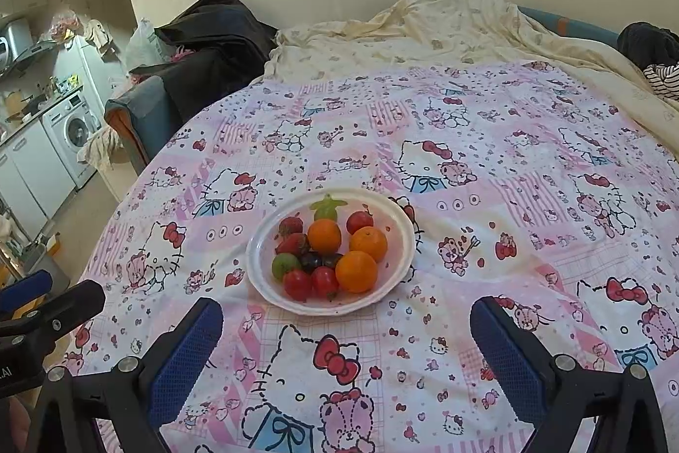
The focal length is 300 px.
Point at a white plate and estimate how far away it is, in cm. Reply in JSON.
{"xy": [392, 220], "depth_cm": 37.6}
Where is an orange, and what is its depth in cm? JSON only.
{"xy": [356, 269], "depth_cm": 30.4}
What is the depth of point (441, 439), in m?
0.172
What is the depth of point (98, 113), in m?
2.102
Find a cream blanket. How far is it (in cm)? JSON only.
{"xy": [457, 26], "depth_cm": 114.4}
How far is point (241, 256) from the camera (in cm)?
37.1
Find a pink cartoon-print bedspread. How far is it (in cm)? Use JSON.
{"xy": [539, 200], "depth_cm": 33.8}
